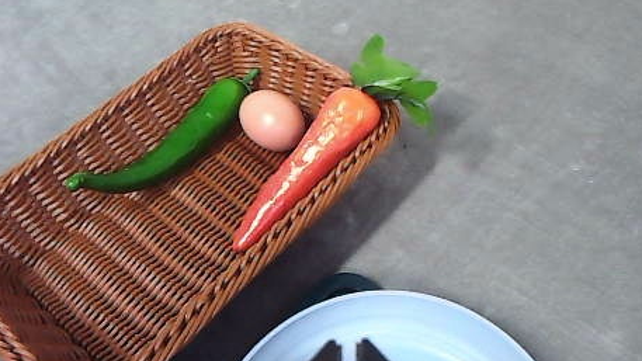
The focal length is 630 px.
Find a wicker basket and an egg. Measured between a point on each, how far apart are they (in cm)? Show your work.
Wicker basket: at (86, 285), depth ≈ 43.6 cm
Egg: at (270, 117), depth ≈ 47.0 cm
Gap across the image ≈ 17.2 cm
Depth gap = 47.0 - 43.6 = 3.4 cm
Straight-line distance = √(gap across the image² + depth gap²) = √(17.2² + 3.4²) = 17.5 cm
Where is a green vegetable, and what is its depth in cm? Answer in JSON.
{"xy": [385, 77], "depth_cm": 44.1}
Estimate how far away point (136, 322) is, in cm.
41.5
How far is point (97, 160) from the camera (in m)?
0.472
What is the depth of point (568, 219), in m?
0.450
